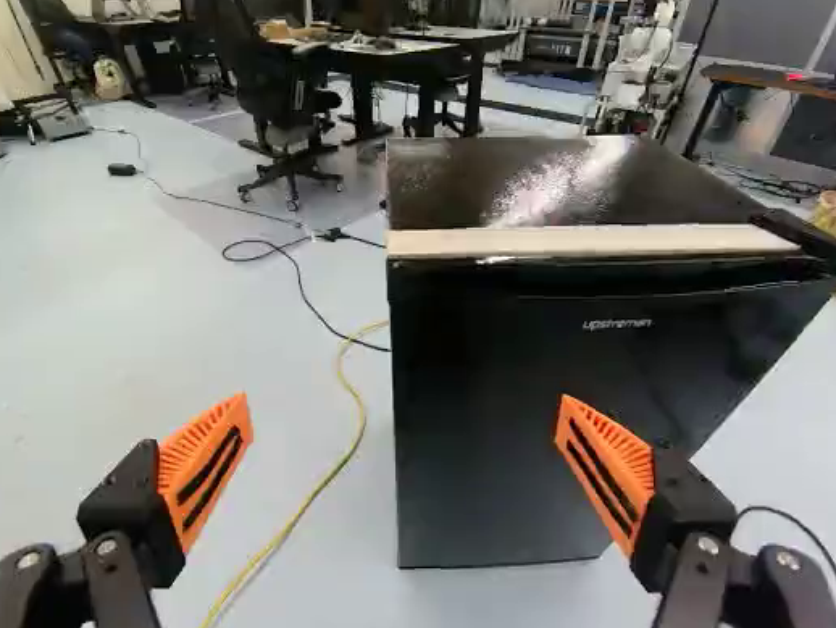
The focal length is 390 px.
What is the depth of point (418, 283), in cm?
36.5
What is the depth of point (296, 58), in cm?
163.1
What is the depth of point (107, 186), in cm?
262.2
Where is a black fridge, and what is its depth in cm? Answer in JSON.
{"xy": [594, 270], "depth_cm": 36.7}
